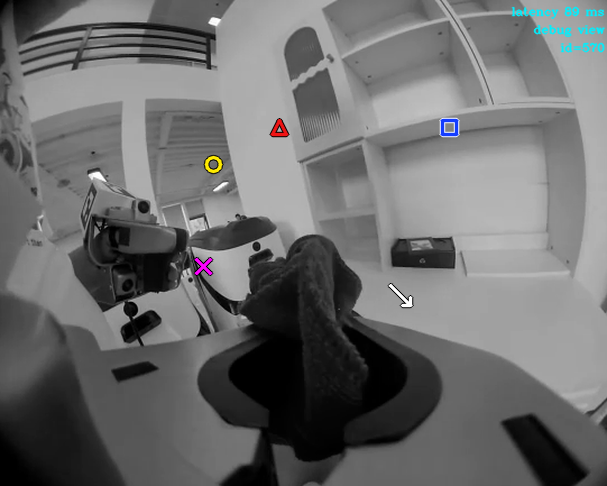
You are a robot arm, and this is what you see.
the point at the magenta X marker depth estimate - 87 cm
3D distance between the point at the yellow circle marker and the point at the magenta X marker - 340 cm
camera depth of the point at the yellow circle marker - 335 cm
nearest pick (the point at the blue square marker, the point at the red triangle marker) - The point at the blue square marker
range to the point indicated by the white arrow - 42 cm
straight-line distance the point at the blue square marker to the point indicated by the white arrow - 61 cm
